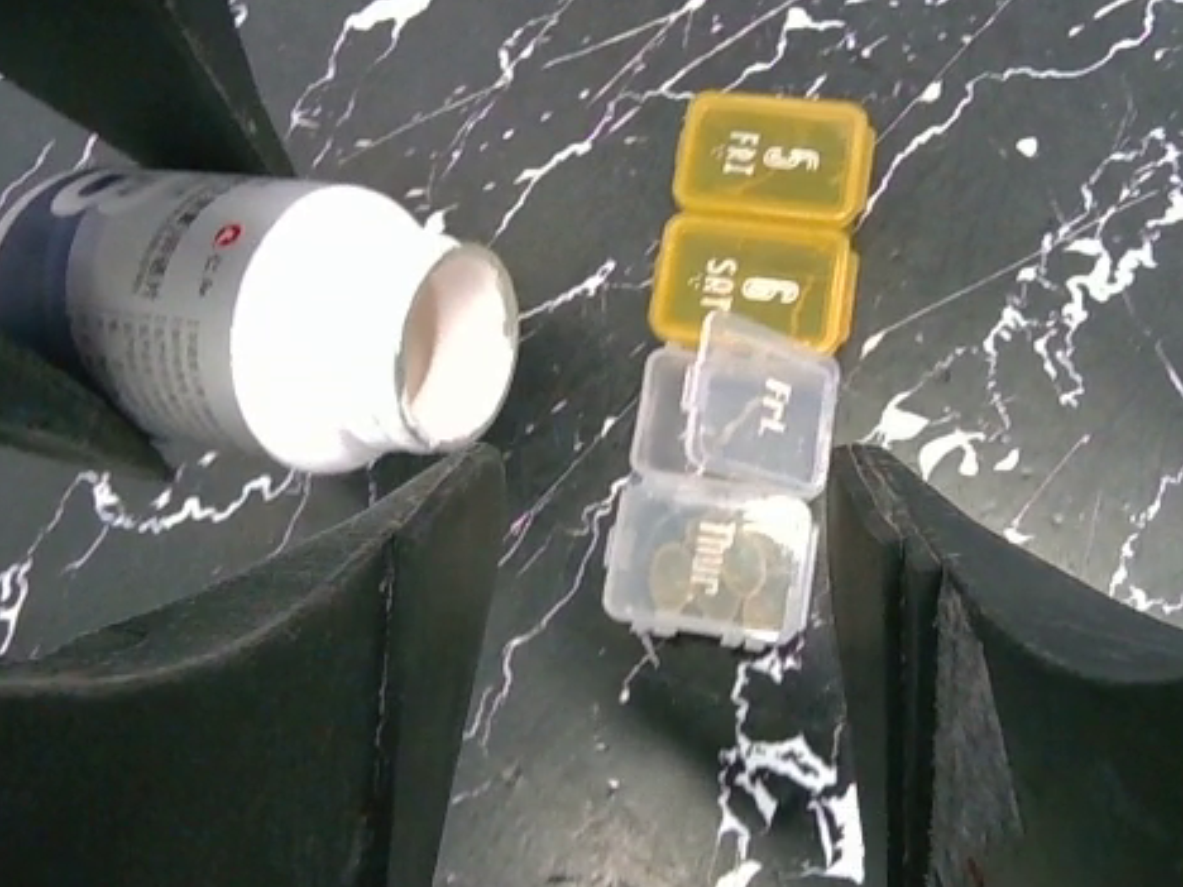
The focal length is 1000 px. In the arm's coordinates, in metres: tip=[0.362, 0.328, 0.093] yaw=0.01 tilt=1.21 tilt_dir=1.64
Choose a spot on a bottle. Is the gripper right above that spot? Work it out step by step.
Bottle: pixel (291, 322)
Spot straight below the gripper: (709, 516)
Error right in the image ≈ -0.056 m
Error up in the image ≈ 0.022 m
Image right, in the arm's axes = (cos(yaw), sin(yaw)) = (cos(0.01), sin(0.01)) = (1.000, 0.010)
Image up, in the arm's axes = (-sin(yaw), cos(yaw)) = (-0.010, 1.000)
Move = error right × image right + error up × image up = -0.056 × (1.000, 0.010) + 0.022 × (-0.010, 1.000) = (-0.056, 0.021) m
Target = tip + move = (0.362, 0.328) + (-0.056, 0.021) = (0.306, 0.349) m
Length of the move = √((-0.056)² + 0.021²) = 0.060 m
Lined up (within 0.02 m)? 0.060 ≥ 0.02, so no
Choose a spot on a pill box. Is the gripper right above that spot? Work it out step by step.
Pill box: pixel (774, 157)
Spot straight below the gripper: (709, 516)
Error right in the image ≈ 0.016 m
Error up in the image ≈ 0.076 m
Image right, in the arm's axes = (cos(yaw), sin(yaw)) = (cos(0.01), sin(0.01)) = (1.000, 0.010)
Image up, in the arm's axes = (-sin(yaw), cos(yaw)) = (-0.010, 1.000)
Move = error right × image right + error up × image up = 0.016 × (1.000, 0.010) + 0.076 × (-0.010, 1.000) = (0.015, 0.076) m
Target = tip + move = (0.362, 0.328) + (0.015, 0.076) = (0.377, 0.404) m
Length of the move = √(0.015² + 0.076²) = 0.077 m
Lined up (within 0.02 m)? 0.077 ≥ 0.02, so no
